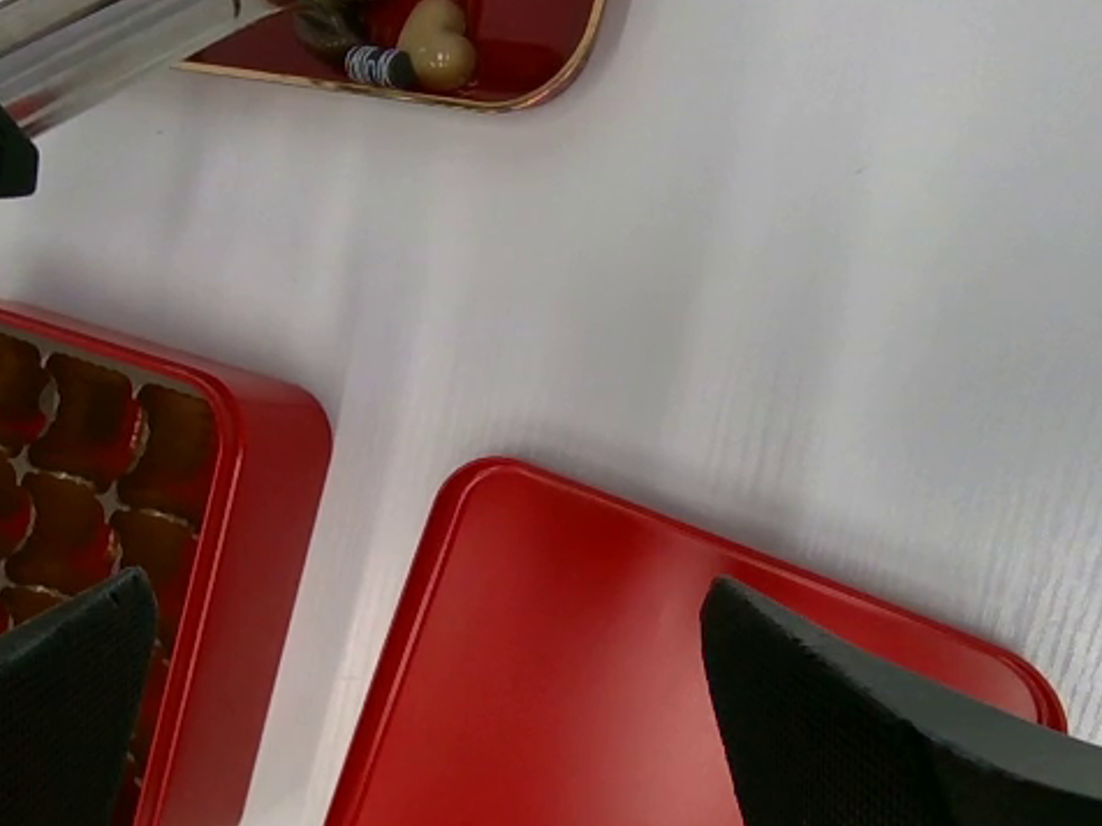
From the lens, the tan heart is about 28.9 cm away.
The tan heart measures 2.0 cm across.
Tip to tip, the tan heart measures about 3.0 cm.
